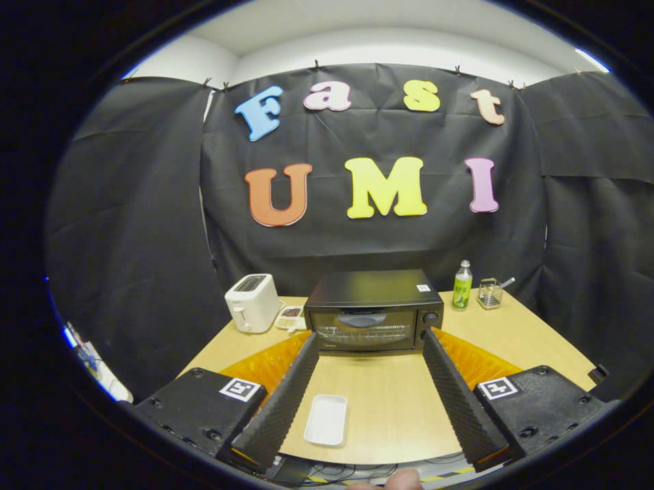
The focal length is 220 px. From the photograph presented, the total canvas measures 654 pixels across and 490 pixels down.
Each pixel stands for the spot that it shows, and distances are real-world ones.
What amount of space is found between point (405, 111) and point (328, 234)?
2.504 ft

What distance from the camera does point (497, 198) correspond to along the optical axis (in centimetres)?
80.8

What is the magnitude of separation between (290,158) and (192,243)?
620 mm

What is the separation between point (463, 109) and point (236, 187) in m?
1.191

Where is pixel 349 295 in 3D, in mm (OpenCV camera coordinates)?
(52, 138, 516)

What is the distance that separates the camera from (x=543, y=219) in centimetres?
72.0

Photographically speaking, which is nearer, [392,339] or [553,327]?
[392,339]

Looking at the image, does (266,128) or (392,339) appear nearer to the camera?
(392,339)

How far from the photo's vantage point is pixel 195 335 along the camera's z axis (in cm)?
82.7

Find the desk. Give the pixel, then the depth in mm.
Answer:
(393,401), 323 mm

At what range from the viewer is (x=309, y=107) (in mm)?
886

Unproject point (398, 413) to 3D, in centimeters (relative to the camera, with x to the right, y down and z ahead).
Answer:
(11.3, 36.5, 28.6)

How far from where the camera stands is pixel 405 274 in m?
0.616

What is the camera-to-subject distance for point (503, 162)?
2.459 ft

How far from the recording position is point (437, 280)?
0.923 meters

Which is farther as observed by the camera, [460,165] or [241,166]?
[241,166]

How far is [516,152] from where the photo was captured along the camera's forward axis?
717 millimetres

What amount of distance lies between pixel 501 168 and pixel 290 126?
1.032m
